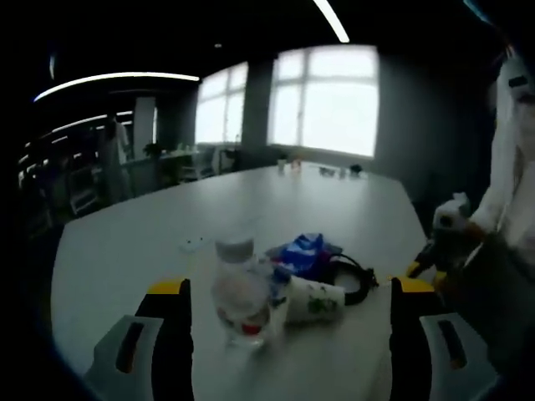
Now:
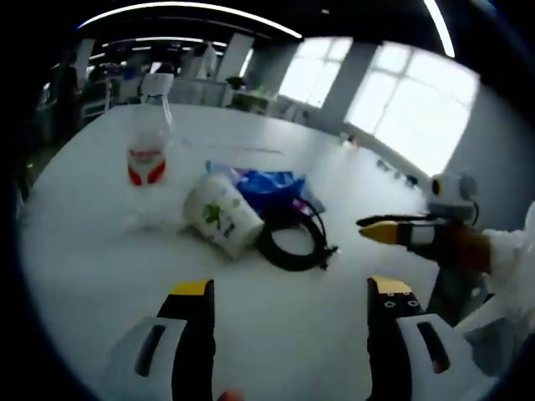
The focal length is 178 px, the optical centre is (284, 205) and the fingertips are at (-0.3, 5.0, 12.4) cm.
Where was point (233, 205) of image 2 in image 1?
[324, 291]
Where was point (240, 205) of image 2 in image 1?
[325, 287]
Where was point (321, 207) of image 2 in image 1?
[339, 249]
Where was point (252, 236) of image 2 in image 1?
[342, 299]
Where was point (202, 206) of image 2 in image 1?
[305, 306]
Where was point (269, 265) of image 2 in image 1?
[349, 307]
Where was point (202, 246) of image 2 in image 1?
[310, 328]
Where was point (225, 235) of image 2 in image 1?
[332, 311]
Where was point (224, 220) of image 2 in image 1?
[327, 304]
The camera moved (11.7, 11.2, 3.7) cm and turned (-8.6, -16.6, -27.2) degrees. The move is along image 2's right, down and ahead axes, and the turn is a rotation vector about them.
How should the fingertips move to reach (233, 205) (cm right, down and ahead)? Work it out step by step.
In image 1: (324, 291)
Lens distortion: small
With the camera's turn undone = (324, 291) rotated by (8.6, 16.6, 27.2) degrees = (336, 286)
Shift in x = 336 - 233 = 103 px
Pixels from centre = 336 - 284 = 52 px
Depth = (focal length * move right - pixels from centre * move ahead) / shift = (178 * 11.7 - 52 * 3.7) / 103 = (2082.6 - 192.4) / 103 = 1890.2 / 103 = 18.4 cm
Right of the camera: about -5.4 cm
Down from the camera: about -0.1 cm
Offset = (right, down, depth) - fingertips = (-5.4, -0.1, 18.4) - (-0.3, 5.0, 12.4) = (-5.1, -5.1, 6.0) cm
If I closed now, would that point be between the fingertips? no
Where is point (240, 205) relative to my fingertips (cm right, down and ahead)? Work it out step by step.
In image 1: (325, 287)
Lens distortion: small
With the camera's turn undone = (325, 287) rotated by (8.6, 16.6, 27.2) degrees = (339, 284)
Shift in x = 339 - 240 = 99 px
Pixels from centre = 339 - 284 = 55 px
Depth = (focal length * move right - pixels from centre * move ahead) / shift = (178 * 11.7 - 55 * 3.7) / 99 = (2082.6 - 203.5) / 99 = 1879.1 / 99 = 19.0 cm
Right of the camera: about -4.9 cm
Down from the camera: about -0.1 cm
Offset = (right, down, depth) - fingertips = (-4.9, -0.1, 19.0) - (-0.3, 5.0, 12.4) = (-4.6, -5.1, 6.6) cm
If I closed now, would that point be between the fingertips? no
